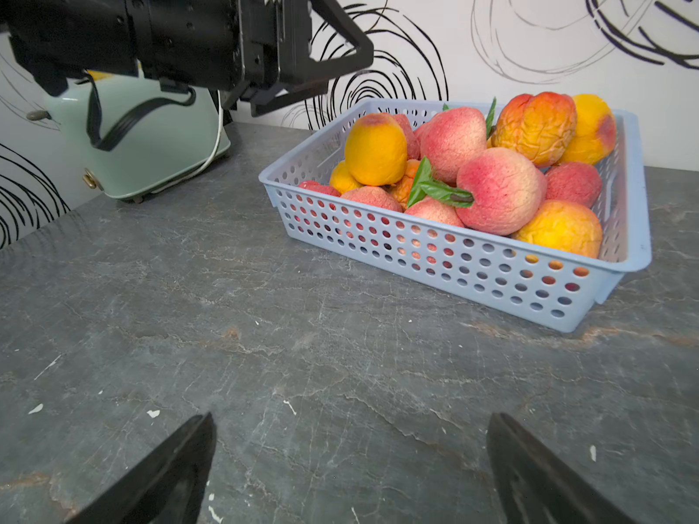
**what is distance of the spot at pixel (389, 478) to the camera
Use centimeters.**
19.2 centimeters

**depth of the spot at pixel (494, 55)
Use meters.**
0.444 meters

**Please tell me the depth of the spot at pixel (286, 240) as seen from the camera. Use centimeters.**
38.2 centimeters

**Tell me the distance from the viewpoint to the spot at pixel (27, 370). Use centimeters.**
29.4 centimeters

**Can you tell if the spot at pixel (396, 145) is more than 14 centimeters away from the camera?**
yes

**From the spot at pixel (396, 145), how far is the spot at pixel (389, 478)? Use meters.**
0.264 meters

